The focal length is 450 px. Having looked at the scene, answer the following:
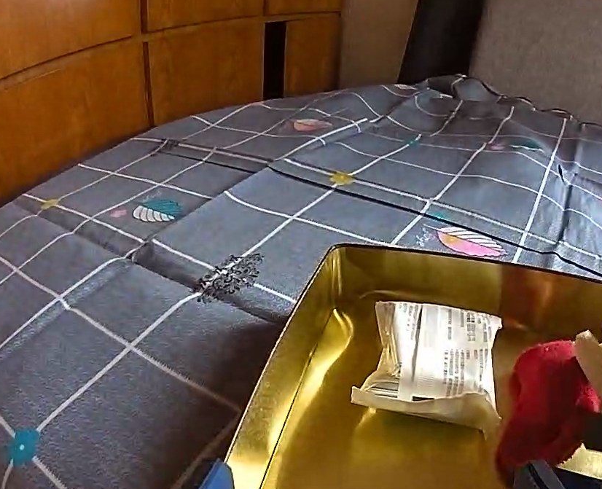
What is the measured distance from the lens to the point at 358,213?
1.457ft

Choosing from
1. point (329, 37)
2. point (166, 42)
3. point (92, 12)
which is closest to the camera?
point (92, 12)

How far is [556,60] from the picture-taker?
2.702 feet

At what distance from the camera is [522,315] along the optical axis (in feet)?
0.941

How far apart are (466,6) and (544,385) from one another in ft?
3.448

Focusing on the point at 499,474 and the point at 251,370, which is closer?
the point at 499,474

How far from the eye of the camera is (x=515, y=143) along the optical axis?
614 mm

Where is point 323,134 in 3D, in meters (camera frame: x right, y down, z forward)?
(0.028, -0.161, 0.642)

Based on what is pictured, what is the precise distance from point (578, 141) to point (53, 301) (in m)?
0.792

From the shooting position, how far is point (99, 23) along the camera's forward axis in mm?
691

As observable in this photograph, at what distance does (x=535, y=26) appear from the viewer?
0.838 metres

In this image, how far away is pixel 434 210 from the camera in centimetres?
44.8

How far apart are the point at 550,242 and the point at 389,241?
16.5 cm

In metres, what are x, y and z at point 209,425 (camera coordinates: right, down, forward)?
(-0.055, 0.101, 0.239)

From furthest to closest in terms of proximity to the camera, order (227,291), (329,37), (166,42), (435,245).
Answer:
1. (329,37)
2. (166,42)
3. (435,245)
4. (227,291)

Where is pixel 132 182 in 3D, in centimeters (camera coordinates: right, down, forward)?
(-21.7, -8.7, 54.7)

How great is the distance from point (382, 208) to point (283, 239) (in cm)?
11.3

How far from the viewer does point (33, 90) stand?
2.071ft

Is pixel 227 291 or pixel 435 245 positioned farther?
pixel 435 245

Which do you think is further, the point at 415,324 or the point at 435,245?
the point at 435,245

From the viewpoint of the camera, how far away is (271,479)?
0.206m

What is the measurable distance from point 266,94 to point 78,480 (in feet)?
3.666

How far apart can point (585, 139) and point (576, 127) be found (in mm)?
63
